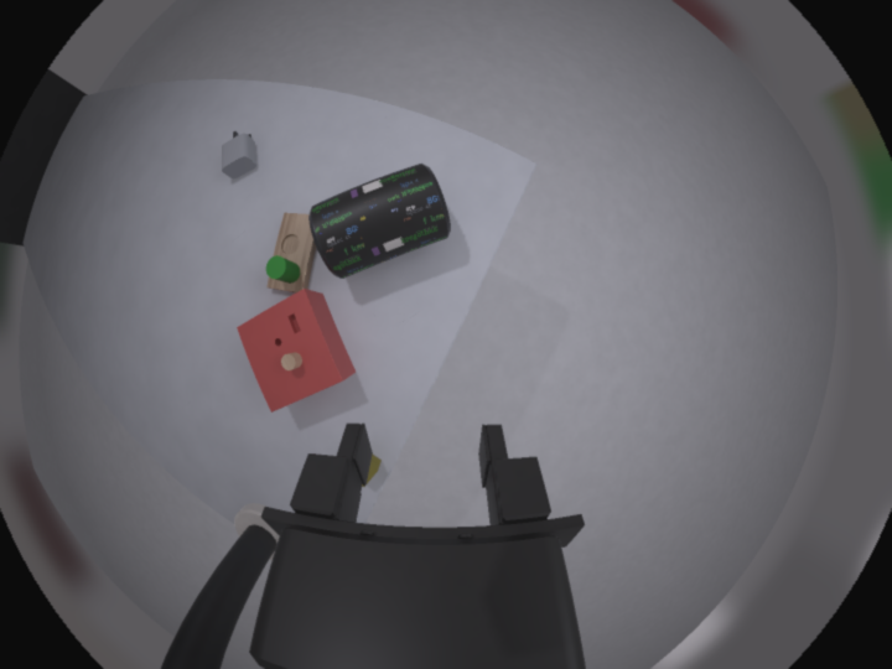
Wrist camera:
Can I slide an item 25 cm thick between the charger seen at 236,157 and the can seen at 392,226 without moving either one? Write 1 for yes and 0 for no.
0
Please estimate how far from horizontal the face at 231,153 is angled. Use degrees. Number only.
0
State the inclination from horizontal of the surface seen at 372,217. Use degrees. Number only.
15
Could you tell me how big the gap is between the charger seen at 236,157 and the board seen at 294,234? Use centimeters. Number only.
9
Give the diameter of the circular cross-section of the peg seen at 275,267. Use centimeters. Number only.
2
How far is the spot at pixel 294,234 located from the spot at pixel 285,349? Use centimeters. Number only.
12
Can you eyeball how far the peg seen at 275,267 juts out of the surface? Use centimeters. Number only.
3
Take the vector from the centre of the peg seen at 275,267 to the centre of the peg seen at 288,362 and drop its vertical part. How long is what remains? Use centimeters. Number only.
9
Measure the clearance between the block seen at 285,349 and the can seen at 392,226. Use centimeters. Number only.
3
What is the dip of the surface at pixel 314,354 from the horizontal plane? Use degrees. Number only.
0
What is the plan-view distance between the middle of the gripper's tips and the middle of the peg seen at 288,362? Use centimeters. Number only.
12
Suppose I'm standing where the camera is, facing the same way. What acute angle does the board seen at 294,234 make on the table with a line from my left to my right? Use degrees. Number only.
80
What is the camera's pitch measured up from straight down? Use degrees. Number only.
4
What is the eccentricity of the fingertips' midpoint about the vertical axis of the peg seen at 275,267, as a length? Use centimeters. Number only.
18
